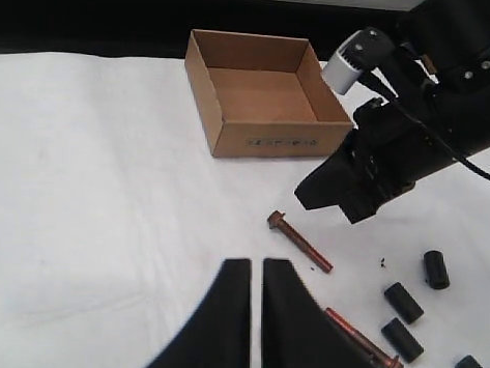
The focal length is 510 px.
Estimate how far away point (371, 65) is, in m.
0.324
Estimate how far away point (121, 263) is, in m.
0.411
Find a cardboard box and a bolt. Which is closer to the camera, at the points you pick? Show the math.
Cardboard box: at (265, 102), depth ≈ 58.9 cm
Bolt: at (277, 222), depth ≈ 47.1 cm
Comparison: 47.1 < 58.9
Closer: bolt
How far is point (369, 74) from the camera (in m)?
0.324
